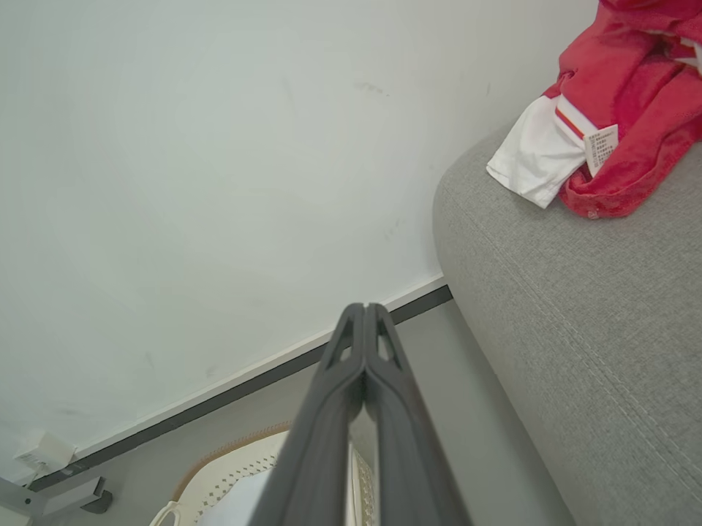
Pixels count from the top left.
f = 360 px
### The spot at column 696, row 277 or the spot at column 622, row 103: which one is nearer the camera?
the spot at column 696, row 277

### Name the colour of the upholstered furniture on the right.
The upholstered furniture is grey.

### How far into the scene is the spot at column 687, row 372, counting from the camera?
15.5 cm

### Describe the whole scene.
A grey gripper points into a room with a plain white wall and a grey floor. On the right is a grey upholstered piece of furniture with crumpled red and white fabric on top, and a pale basket with holes in its side stands on the floor below. A white box with a cable is near the wall at the lower left.

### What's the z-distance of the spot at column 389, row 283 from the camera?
70.9 cm

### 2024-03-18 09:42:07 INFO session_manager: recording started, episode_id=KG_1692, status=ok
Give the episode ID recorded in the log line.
The episode ID is KG_1692.

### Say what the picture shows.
The picture shows a gripper in front of a white wall, with red and white fabric on grey upholstered furniture and a light-coloured basket on the floor.

